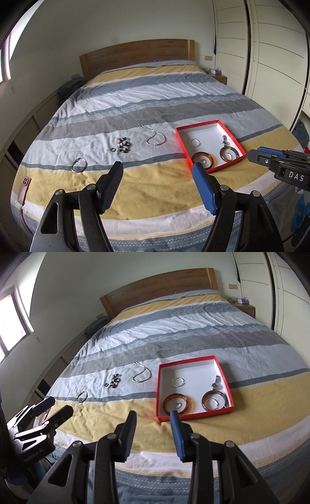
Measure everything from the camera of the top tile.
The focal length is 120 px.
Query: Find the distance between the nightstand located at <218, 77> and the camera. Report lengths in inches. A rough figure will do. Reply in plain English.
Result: The camera sees the nightstand located at <218, 77> at a depth of 65 inches.
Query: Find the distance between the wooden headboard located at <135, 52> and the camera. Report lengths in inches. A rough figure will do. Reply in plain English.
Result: The camera sees the wooden headboard located at <135, 52> at a depth of 59 inches.
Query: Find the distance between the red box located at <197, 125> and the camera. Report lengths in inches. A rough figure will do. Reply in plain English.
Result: The camera sees the red box located at <197, 125> at a depth of 19 inches.
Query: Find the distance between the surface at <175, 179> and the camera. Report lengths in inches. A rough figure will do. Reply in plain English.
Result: The camera sees the surface at <175, 179> at a depth of 13 inches.
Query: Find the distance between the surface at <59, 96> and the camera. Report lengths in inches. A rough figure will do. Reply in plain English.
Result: The camera sees the surface at <59, 96> at a depth of 54 inches.
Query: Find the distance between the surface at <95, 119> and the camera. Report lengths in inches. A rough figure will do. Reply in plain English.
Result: The camera sees the surface at <95, 119> at a depth of 25 inches.
